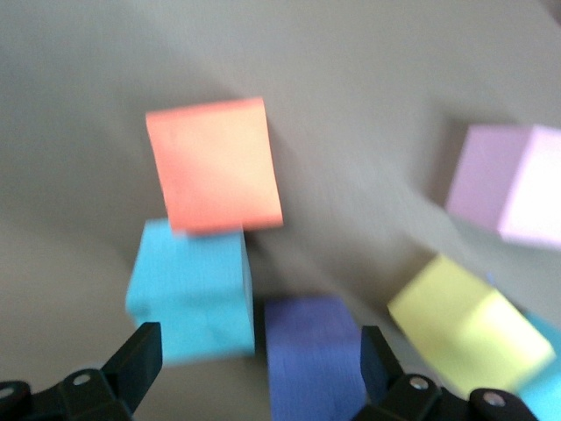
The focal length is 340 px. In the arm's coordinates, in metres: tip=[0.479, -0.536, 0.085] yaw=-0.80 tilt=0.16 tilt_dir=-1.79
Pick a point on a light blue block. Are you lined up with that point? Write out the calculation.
Light blue block: at (189, 289)
Going straight down, the gripper lands at: (258, 271)
Offset right in the picture ≈ -0.038 m
Offset up in the picture ≈ 0.019 m (measured in the arm's xy plane; from this camera angle, the point appears below the landing spot)
Picture right, in the arm's axes = (cos(yaw), sin(yaw)) = (cos(-0.80), sin(-0.80)) = (0.697, -0.717)
Picture up, in the arm's axes = (-sin(yaw), cos(yaw)) = (0.717, 0.697)
Move = offset right × picture right + offset up × picture up = -0.038 × (0.697, -0.717) + 0.019 × (0.717, 0.697) = (-0.013, 0.040) m
Goal = tip + move = (0.479, -0.536) + (-0.013, 0.040) = (0.466, -0.496) m
Length of the move = √((-0.013)² + 0.040²) = 0.042 m
Lined up (within 0.02 m)? 0.042 ≥ 0.02, so no
